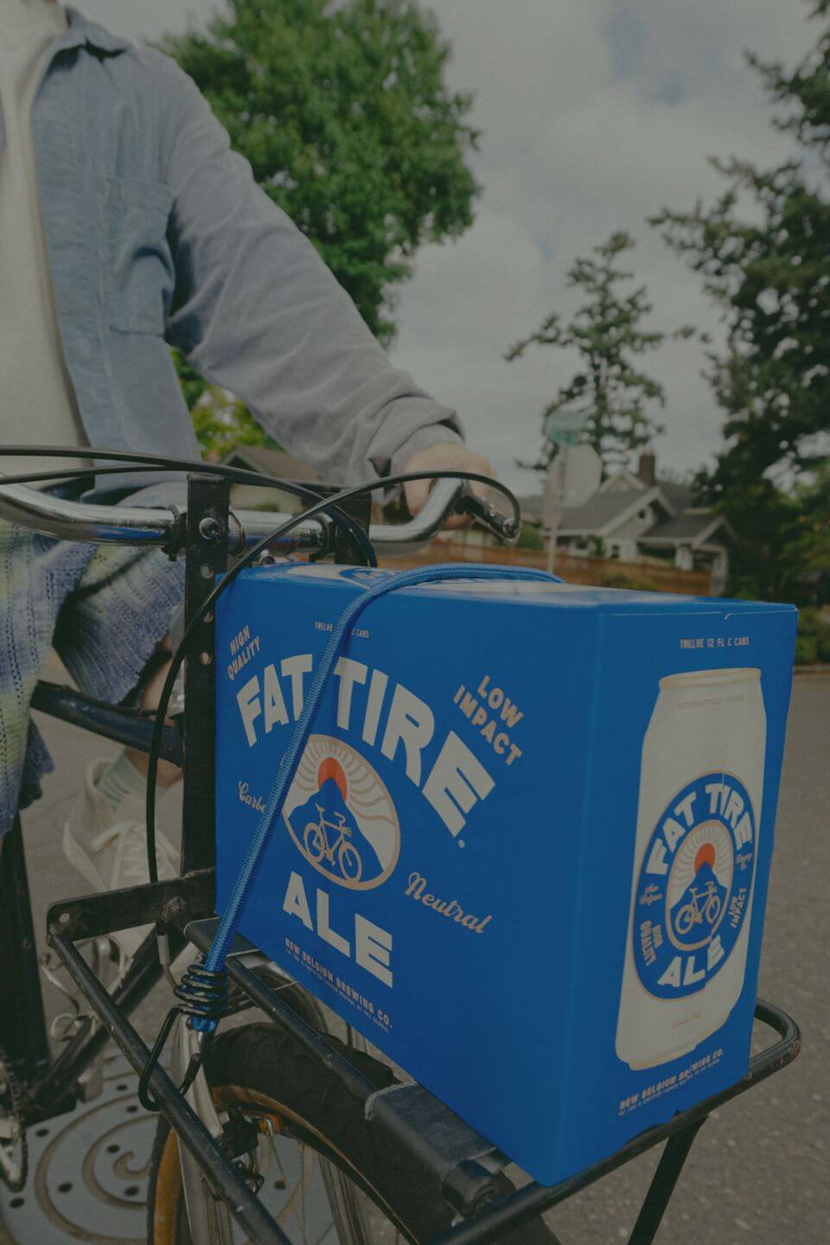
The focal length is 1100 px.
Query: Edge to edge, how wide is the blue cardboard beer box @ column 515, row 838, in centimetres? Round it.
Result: My estimate is 29 centimetres.
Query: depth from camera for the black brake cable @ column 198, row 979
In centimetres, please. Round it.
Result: 59 centimetres or so.
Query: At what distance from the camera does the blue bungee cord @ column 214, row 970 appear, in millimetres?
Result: Depth: 589 millimetres.
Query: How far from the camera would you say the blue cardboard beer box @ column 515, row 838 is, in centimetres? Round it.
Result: That's 50 centimetres.
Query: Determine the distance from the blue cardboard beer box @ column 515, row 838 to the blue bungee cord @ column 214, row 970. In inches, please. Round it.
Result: Looks like 8 inches.
